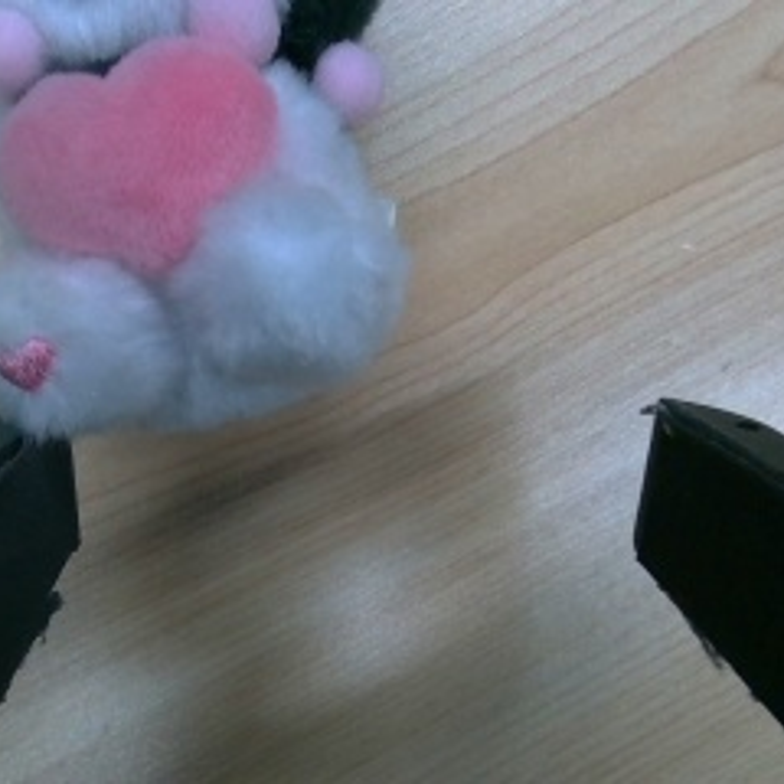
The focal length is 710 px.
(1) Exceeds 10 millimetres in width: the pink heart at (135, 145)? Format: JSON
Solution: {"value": true}
